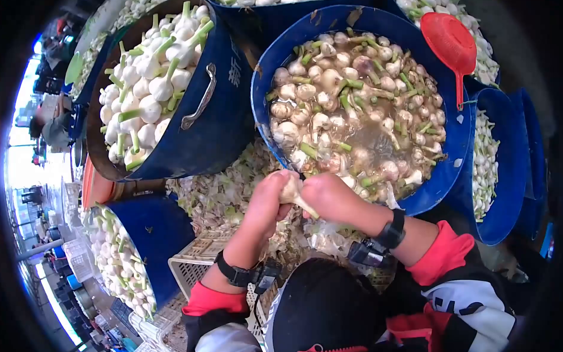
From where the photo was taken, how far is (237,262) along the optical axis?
24.8 centimetres

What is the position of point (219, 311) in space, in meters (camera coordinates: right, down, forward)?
(-0.093, 0.203, 0.208)

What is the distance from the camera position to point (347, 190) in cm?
24.2

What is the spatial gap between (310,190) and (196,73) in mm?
285

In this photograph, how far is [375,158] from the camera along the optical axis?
44.8cm

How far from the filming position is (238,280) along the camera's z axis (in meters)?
0.245

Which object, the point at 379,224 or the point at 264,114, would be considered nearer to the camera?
the point at 379,224

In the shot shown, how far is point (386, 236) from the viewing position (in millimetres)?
217

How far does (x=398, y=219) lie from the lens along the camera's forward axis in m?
0.214

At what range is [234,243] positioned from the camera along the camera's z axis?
0.828 ft

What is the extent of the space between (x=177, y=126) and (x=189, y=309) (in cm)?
32.2

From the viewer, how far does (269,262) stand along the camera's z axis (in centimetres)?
28.1

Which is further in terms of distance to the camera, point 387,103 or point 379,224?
point 387,103

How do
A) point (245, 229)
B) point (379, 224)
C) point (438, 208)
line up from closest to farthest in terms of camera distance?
point (379, 224) → point (245, 229) → point (438, 208)

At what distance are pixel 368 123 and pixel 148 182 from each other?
1069 millimetres

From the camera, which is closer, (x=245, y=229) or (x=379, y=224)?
(x=379, y=224)

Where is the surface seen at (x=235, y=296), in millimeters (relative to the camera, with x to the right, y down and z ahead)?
(-73, 191, 238)

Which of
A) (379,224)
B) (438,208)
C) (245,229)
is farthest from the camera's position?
(438,208)

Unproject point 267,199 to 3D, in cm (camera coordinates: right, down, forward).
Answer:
(-1.9, 3.3, 25.2)

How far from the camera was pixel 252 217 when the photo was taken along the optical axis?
0.833ft

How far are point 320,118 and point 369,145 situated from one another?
153 millimetres

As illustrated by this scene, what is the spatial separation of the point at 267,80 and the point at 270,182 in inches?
12.62

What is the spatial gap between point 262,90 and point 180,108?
0.220m
